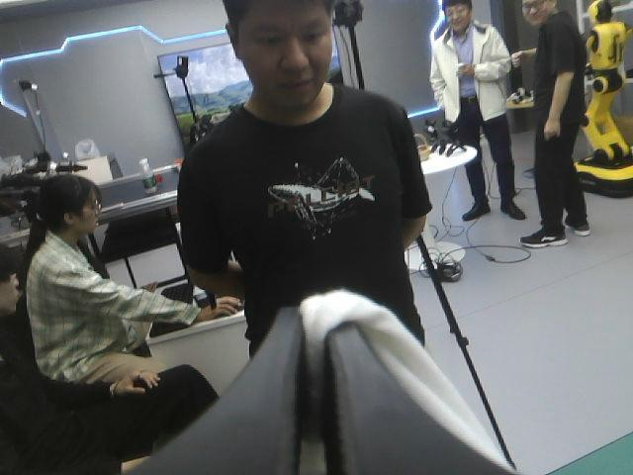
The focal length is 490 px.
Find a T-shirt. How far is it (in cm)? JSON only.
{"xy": [309, 202], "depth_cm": 67.0}
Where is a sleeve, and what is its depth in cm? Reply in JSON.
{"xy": [496, 68], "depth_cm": 295.9}
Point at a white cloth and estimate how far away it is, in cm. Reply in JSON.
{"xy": [337, 314], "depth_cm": 11.0}
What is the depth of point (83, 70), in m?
4.05
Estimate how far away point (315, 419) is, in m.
0.10
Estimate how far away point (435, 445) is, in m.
0.06
